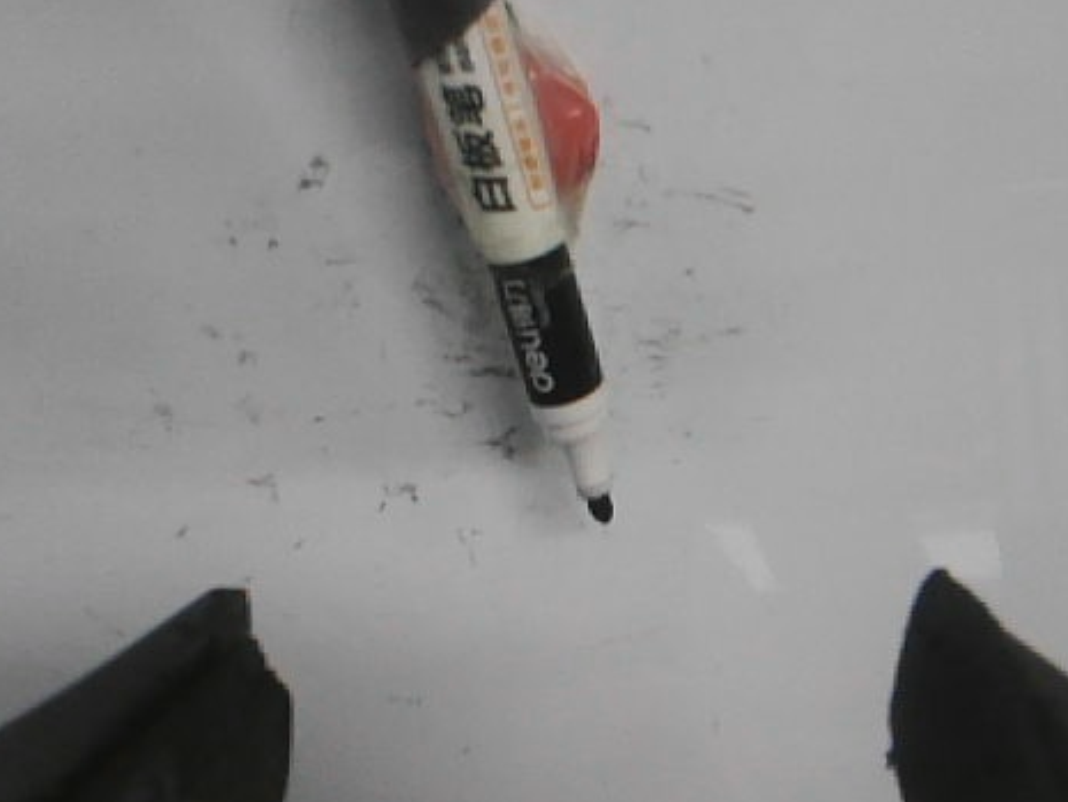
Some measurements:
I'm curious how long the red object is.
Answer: 22 millimetres.
